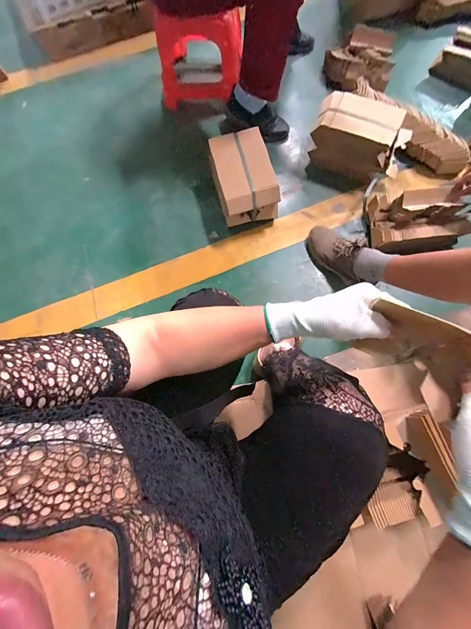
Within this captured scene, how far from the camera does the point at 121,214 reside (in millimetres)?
896

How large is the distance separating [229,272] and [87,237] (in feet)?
1.634

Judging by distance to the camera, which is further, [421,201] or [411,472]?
[421,201]

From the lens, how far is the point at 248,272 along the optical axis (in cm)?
83.1

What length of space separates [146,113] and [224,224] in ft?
2.322

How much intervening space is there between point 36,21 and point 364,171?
1.383 meters

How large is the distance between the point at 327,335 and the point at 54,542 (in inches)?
11.29

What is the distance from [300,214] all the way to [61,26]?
4.121 ft

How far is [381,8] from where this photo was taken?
44.69 inches

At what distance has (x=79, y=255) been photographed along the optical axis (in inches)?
33.24

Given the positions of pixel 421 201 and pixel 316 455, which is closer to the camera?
pixel 316 455

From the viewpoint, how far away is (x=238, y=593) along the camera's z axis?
17.8 cm

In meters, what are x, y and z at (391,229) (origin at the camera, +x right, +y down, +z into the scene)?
(0.459, -0.249, 0.754)

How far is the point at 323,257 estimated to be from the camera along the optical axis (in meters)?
0.778

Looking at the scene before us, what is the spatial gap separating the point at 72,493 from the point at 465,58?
65.13 inches

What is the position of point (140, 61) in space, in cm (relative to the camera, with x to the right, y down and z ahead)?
(-40.1, -106.2, 108.2)

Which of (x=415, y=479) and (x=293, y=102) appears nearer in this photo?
(x=415, y=479)

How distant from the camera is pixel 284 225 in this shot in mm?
848

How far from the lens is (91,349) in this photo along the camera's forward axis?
0.244 meters

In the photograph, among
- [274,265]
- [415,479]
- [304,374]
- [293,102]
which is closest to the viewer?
[304,374]

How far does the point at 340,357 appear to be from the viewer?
619 mm

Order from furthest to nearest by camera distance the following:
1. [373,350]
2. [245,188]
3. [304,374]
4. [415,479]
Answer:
1. [245,188]
2. [415,479]
3. [304,374]
4. [373,350]

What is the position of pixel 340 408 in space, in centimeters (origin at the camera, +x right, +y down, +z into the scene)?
(12.1, 10.8, 29.4)
